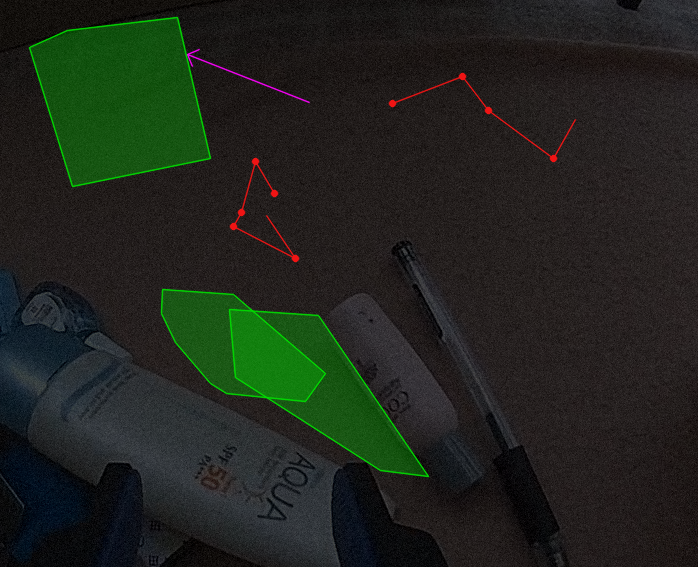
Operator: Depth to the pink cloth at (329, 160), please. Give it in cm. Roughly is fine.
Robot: Around 24 centimetres
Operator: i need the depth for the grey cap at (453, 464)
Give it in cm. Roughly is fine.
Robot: Around 17 centimetres
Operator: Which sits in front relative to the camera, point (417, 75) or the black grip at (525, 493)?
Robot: The black grip at (525, 493)
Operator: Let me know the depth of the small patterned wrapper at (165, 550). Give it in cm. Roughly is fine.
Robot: Around 17 centimetres
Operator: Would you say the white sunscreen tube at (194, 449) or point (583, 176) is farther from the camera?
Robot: Point (583, 176)
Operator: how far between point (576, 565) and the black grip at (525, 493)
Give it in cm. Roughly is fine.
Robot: Around 3 centimetres
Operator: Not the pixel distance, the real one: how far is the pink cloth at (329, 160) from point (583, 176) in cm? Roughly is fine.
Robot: Around 11 centimetres
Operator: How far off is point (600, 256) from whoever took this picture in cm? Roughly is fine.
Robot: Around 21 centimetres
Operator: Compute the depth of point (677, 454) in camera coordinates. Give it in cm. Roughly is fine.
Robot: Around 18 centimetres
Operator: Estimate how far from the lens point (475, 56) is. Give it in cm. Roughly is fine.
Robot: Around 26 centimetres
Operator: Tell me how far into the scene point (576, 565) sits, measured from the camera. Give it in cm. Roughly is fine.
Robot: Around 17 centimetres
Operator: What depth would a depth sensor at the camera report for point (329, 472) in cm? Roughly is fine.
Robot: Around 17 centimetres
